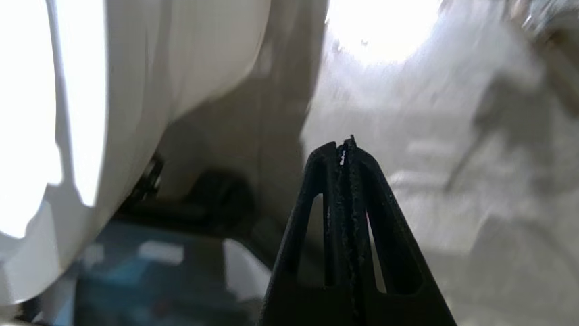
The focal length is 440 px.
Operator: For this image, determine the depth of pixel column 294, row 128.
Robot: Somewhere near 686 mm.
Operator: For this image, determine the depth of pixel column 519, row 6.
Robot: Somewhere near 544 mm.
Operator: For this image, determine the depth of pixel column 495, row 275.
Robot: Somewhere near 654 mm.
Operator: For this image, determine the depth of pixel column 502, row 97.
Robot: Somewhere near 590 mm.
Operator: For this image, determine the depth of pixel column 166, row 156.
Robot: Somewhere near 783 mm.
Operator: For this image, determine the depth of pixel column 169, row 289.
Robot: Somewhere near 567 mm.
